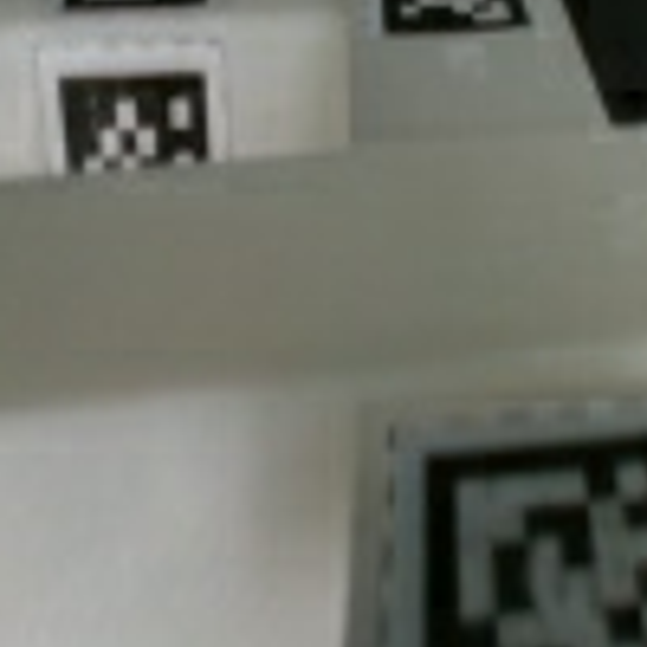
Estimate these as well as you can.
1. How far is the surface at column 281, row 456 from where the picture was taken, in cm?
9.5
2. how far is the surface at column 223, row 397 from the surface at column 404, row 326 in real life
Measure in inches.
0.7
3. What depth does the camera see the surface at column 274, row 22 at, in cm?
14.1
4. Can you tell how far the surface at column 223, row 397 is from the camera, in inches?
3.7
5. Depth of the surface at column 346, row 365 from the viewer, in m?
0.094
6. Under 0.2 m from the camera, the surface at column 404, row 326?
yes
